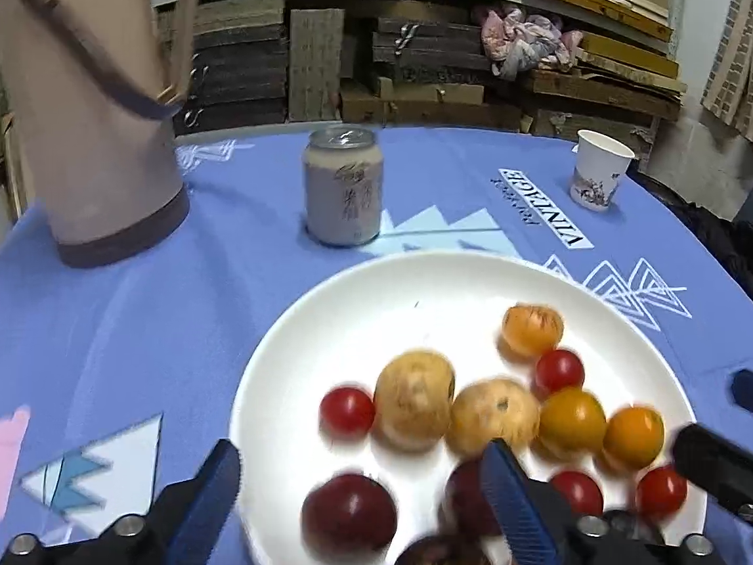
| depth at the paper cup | 38 centimetres. |
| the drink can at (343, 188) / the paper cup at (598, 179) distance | 31 centimetres. |
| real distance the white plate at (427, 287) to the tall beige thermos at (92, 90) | 30 centimetres. |
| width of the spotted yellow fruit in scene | 4 centimetres. |
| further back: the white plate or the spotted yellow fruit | The white plate. |
